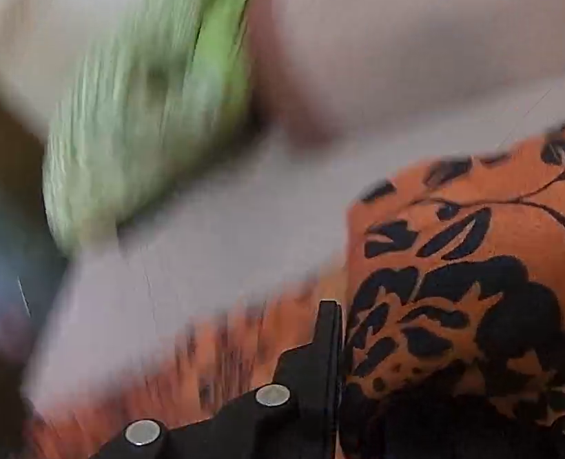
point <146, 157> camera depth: 21 inches
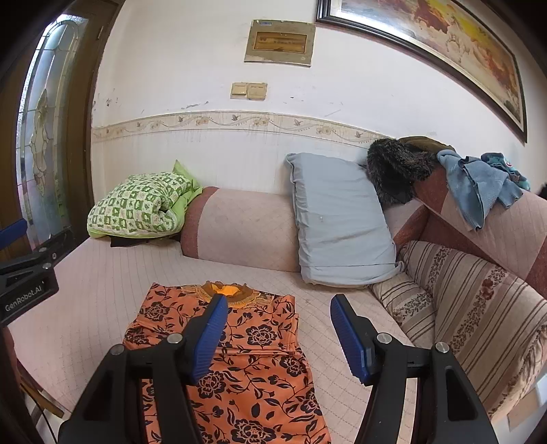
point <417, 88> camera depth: 28 inches
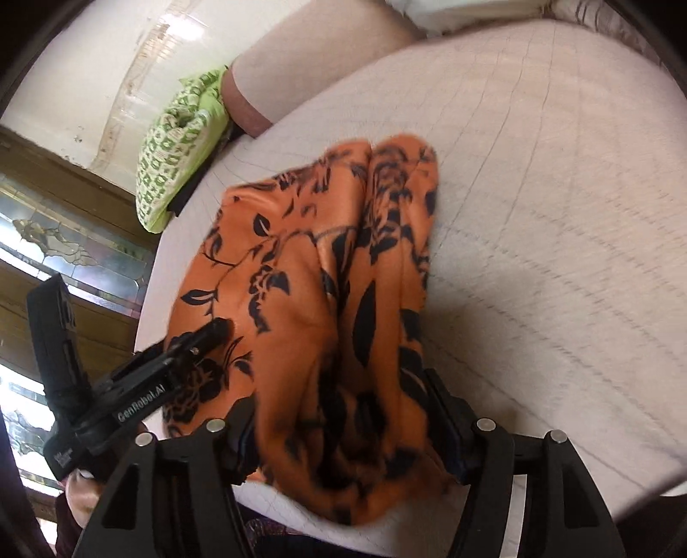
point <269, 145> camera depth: 16 inches
